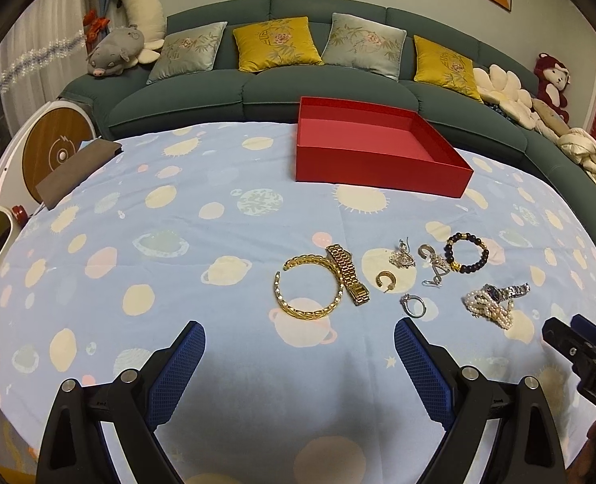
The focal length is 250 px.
dist the spot at pixel (139, 269) to the red box at (380, 163)? [inches] 11.3 in
Looking at this photo, what's the depth of the spot at pixel (342, 401)? [inches] 5.4 in
Looking at this photo, is the red box at (380, 163) farther from the camera than the spot at pixel (214, 338)? Yes or no? yes
How far are the spot at pixel (411, 412) and the spot at pixel (133, 139) from each other? [inches] 25.2 in
How far off is the spot at pixel (214, 338) from the spot at pixel (206, 181)? [inches] 8.3 in
How far is the spot at pixel (342, 401) to the spot at pixel (163, 167)? [inches] 14.9 in
i need the depth for the spot at pixel (163, 167)
[inches] 13.1 in
